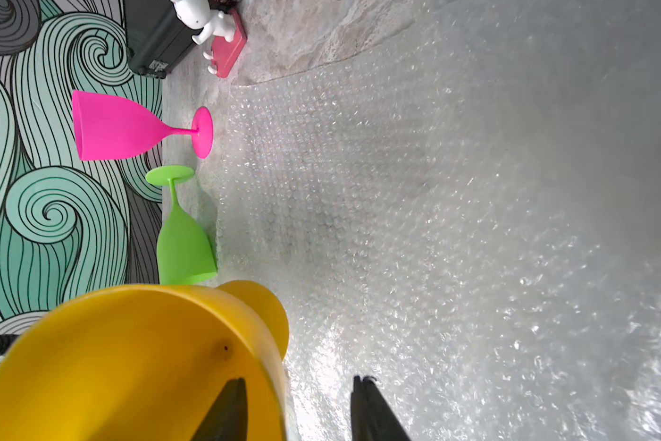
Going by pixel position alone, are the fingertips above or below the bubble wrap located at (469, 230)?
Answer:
Below.
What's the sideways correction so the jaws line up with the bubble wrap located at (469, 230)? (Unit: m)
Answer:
0.12 m to the right.
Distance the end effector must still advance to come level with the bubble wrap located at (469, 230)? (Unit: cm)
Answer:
12 cm.
